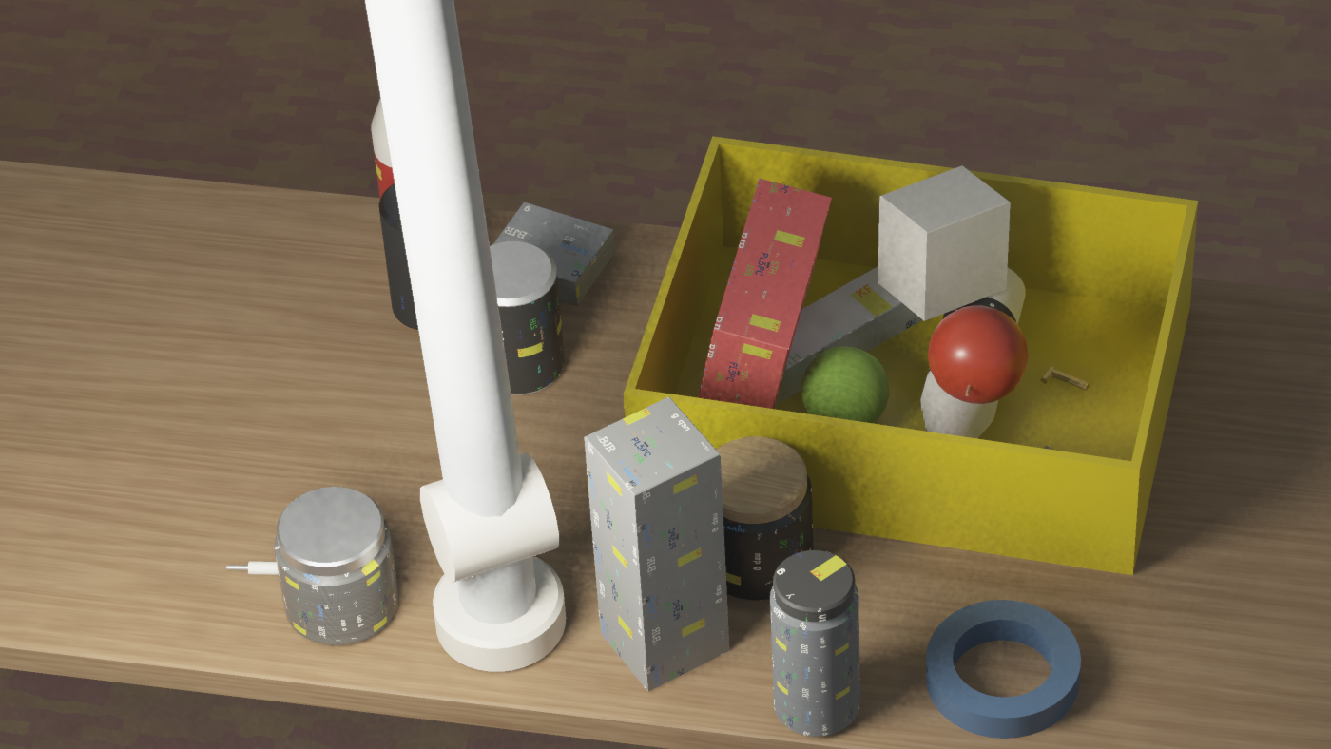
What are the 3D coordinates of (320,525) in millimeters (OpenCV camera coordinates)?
(-261, 114, 2977)

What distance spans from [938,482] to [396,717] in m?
1.176

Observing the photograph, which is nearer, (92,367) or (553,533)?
(553,533)

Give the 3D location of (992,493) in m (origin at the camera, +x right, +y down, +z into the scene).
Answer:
(0.250, 0.091, 3.005)

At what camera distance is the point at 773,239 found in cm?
311.0

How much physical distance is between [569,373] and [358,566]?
1.075 ft

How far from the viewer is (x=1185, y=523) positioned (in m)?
3.068

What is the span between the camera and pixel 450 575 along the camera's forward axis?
2928mm

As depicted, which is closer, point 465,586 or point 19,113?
point 465,586

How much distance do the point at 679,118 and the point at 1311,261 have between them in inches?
30.26

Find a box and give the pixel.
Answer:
(658, 543)

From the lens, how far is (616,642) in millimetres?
2988

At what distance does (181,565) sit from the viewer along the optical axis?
3.082 metres

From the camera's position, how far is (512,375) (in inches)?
124.98

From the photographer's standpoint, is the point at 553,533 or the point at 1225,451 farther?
the point at 1225,451

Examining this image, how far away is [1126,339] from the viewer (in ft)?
10.519

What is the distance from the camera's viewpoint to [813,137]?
182.52 inches

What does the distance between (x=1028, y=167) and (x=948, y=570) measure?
1.602m
